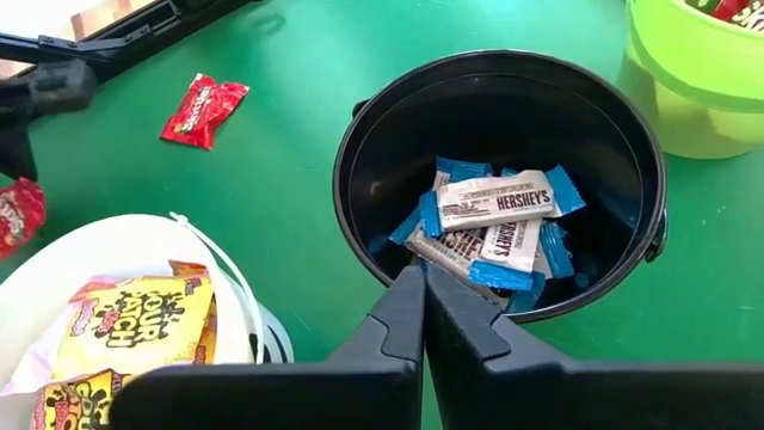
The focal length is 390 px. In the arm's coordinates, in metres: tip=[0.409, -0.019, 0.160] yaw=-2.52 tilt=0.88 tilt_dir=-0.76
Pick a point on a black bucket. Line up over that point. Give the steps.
Black bucket: pixel (358, 157)
Going straight down, the gripper lands at: (460, 364)
Gap right in the image: about -0.040 m
Gap up in the image: about 0.093 m
Image right, in the arm's axes = (cos(yaw), sin(yaw)) = (cos(-2.52), sin(-2.52)) = (-0.813, -0.582)
Image up, in the arm's axes = (-sin(yaw), cos(yaw)) = (0.582, -0.813)
Move = gap right * image right + gap up * image up = -0.040 * (-0.813, -0.582) + 0.093 * (0.582, -0.813) = (0.087, -0.052) m
Goal = tip + move = (0.409, -0.019) + (0.087, -0.052) = (0.496, -0.071) m
Length of the move = sqrt(0.087^2 + (-0.052)^2) = 0.101 m
Lined up to begin with (within 0.02 m)? 0.101 >= 0.02, so no
